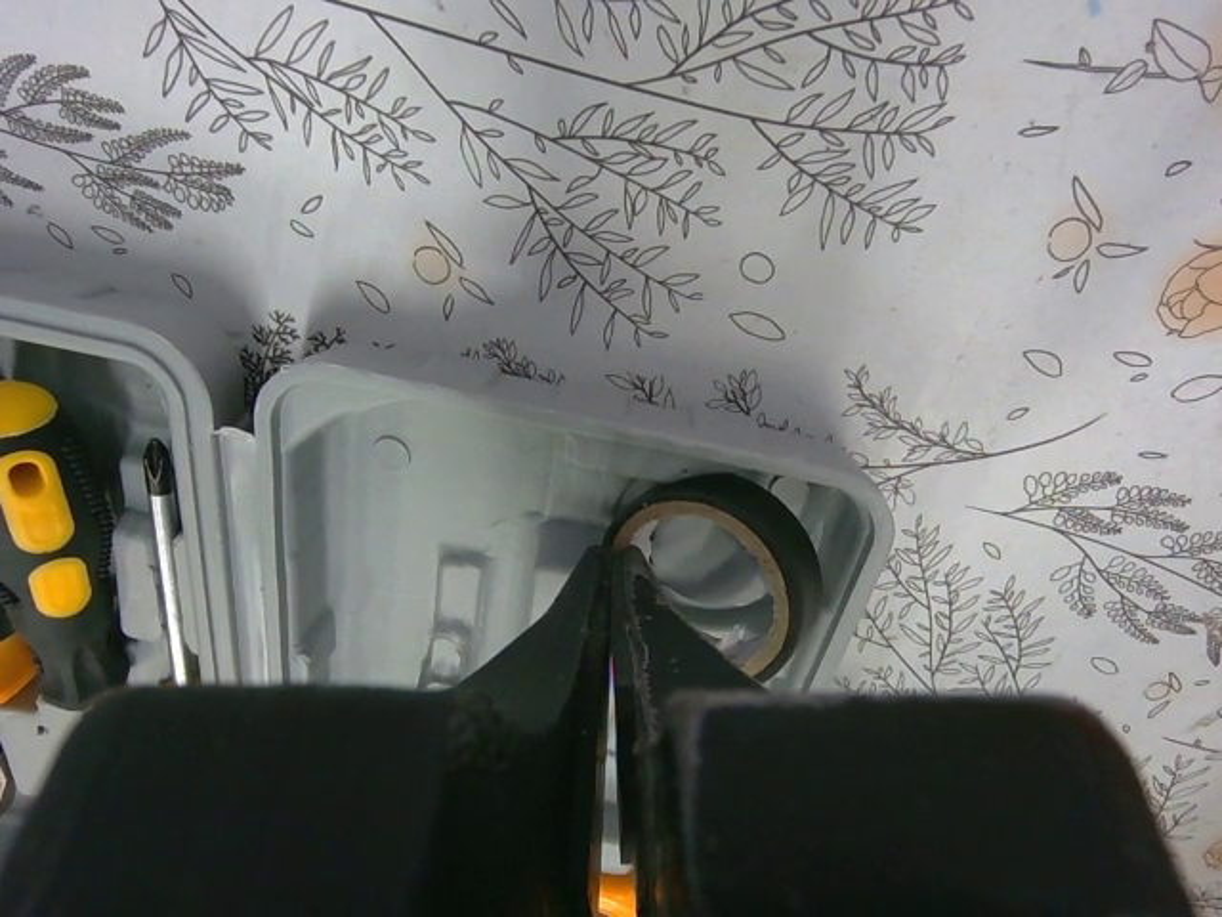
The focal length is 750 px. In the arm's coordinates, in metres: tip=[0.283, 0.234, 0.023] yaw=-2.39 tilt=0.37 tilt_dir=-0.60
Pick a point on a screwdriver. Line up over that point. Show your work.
Screwdriver: pixel (58, 533)
Where the gripper would land: (620, 523)
Error right in the image ~ -0.111 m
Error up in the image ~ 0.006 m
Image right, in the arm's axes = (cos(yaw), sin(yaw)) = (cos(-2.39), sin(-2.39)) = (-0.731, -0.683)
Image up, in the arm's axes = (-sin(yaw), cos(yaw)) = (0.683, -0.731)
Move = error right * image right + error up * image up = -0.111 * (-0.731, -0.683) + 0.006 * (0.683, -0.731) = (0.085, 0.071) m
Target = tip + move = (0.283, 0.234) + (0.085, 0.071) = (0.368, 0.305) m
Length of the move = sqrt(0.085**2 + 0.071**2) = 0.111 m
Already lined up (within 0.02 m)? 0.111 >= 0.02, so no
